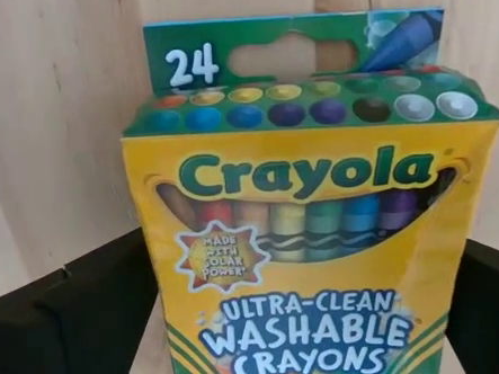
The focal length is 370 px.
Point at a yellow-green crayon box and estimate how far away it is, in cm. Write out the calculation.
Location: (304, 181)
Opposite edges: (132, 192), (478, 190)
Size in pixels = √((478 − 132)² + (192 − 190)²) = 346 px
True size ≈ 6.4 cm
Distance from the camera = focal length × true size / size in pixels = 370 × 6.4 / 346 = 6.8 cm
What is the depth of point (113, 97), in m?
0.090
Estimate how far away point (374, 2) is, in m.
0.084
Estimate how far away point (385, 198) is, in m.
0.067
